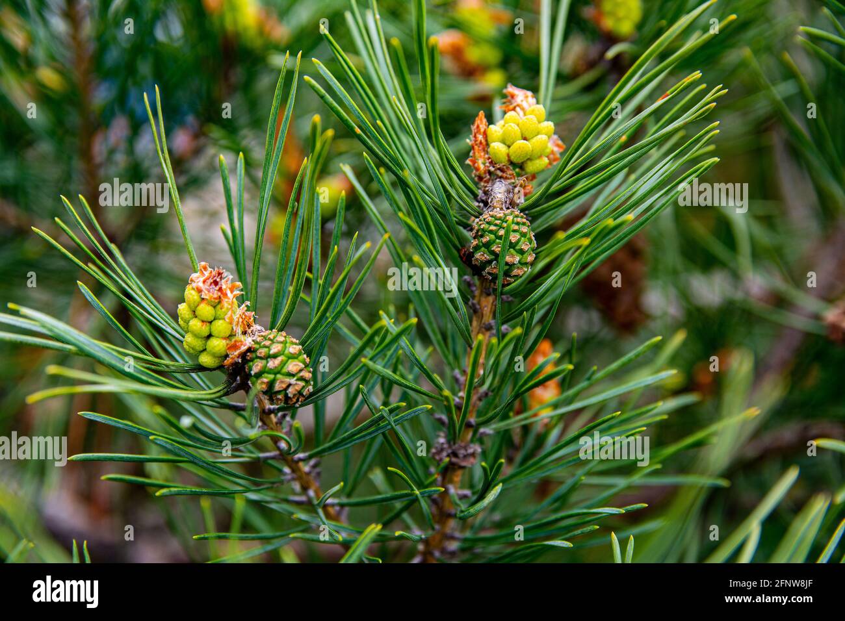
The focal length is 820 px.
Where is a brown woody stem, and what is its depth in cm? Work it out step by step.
Position in the image: (465, 435)
Endpoints: (433, 562), (489, 283)
Apparent size = sqrt((489 - 433)**2 + (562 - 283)**2) = 285 px
Actual size ~ 7.0 cm
Depth = focal length * actual size / apparent size = 820 * 7.0 / 285 = 20.1 cm
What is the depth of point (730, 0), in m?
0.253
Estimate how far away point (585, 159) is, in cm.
17.6
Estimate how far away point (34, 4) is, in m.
0.268
